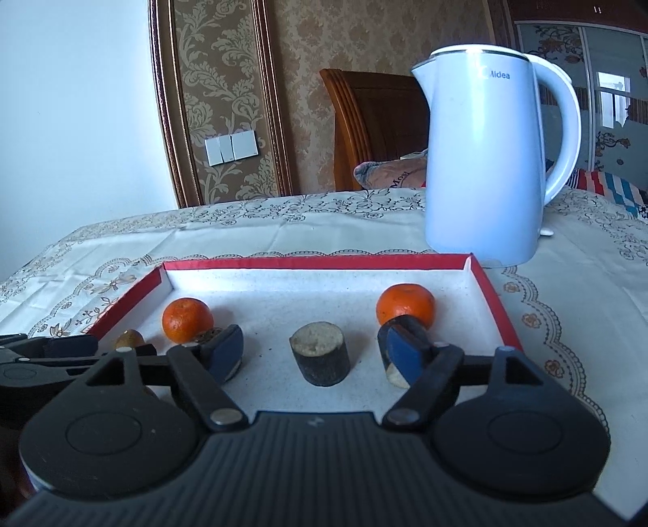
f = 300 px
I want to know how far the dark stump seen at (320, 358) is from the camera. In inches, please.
around 6.5 in
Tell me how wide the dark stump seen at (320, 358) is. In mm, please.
around 31 mm
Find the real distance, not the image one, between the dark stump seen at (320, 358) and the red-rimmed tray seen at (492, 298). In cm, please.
around 13.1 cm
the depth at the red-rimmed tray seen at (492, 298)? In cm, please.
around 18.9 cm
